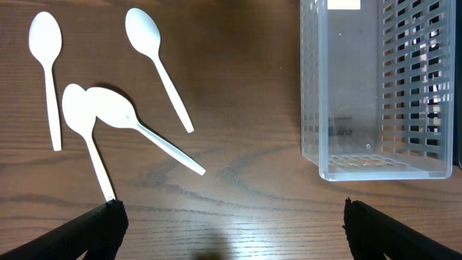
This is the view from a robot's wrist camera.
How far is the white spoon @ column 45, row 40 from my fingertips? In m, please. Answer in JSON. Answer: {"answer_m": 0.324}
